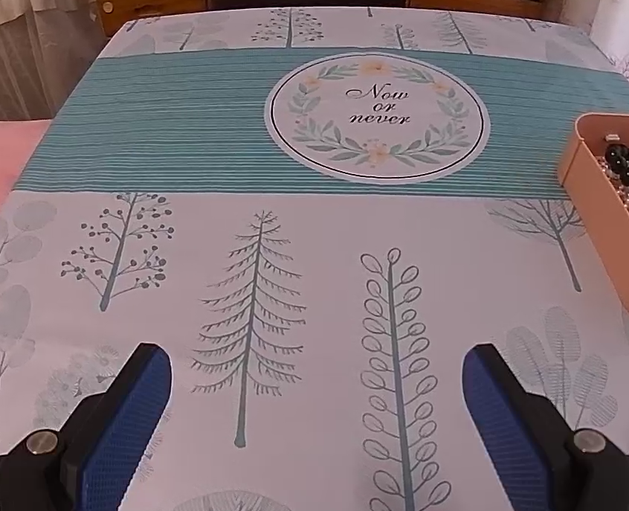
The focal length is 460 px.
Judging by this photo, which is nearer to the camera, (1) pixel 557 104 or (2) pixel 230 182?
(2) pixel 230 182

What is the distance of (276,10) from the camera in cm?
54.1

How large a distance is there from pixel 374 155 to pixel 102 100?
29.3 centimetres

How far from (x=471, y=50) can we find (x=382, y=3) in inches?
24.35

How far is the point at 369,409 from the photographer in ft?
0.778

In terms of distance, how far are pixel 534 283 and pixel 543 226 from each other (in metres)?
0.054

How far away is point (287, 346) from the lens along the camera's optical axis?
261 mm

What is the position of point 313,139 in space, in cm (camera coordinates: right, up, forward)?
(-0.1, 9.7, 37.3)

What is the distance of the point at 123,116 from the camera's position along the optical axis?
40.6cm

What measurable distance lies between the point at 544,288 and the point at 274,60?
0.351 metres

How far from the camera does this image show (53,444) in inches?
2.84

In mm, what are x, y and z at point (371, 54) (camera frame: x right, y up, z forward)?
(62, 217, 460)

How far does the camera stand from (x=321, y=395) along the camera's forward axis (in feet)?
0.797

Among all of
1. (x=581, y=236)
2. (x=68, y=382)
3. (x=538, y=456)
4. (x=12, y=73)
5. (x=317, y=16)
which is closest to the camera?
(x=538, y=456)

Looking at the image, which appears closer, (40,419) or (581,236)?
(40,419)

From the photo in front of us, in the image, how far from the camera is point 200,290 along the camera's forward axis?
285mm

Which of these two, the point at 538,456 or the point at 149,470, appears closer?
the point at 538,456

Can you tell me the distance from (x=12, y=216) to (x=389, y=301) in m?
0.315

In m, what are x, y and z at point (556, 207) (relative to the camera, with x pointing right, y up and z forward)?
(0.189, 0.034, 0.320)

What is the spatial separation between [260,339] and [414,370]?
0.090 m

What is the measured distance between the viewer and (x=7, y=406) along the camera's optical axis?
0.232m

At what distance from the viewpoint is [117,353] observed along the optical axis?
25.9cm

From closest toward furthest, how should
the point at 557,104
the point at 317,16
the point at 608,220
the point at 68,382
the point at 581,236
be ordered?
the point at 68,382 < the point at 608,220 < the point at 581,236 < the point at 557,104 < the point at 317,16
